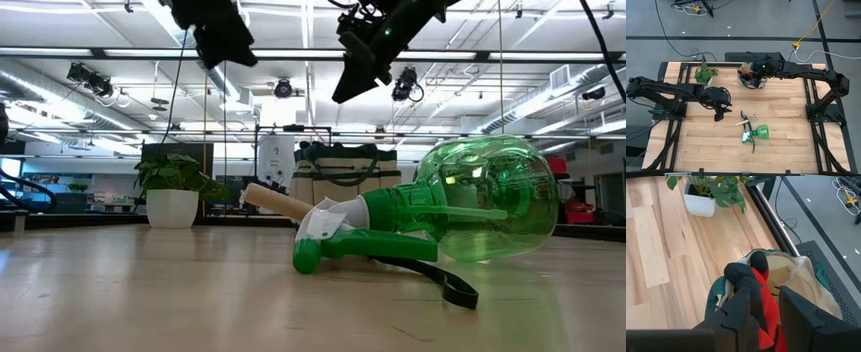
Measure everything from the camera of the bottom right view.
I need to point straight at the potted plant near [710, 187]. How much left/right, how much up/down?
Translate 8 centimetres left and 7 centimetres up.

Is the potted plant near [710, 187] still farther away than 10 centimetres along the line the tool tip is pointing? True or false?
true

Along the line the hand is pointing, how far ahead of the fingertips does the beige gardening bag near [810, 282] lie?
Roughly 13 centimetres ahead of the tips.

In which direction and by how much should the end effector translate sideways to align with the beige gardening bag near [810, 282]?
Roughly 8 centimetres right.

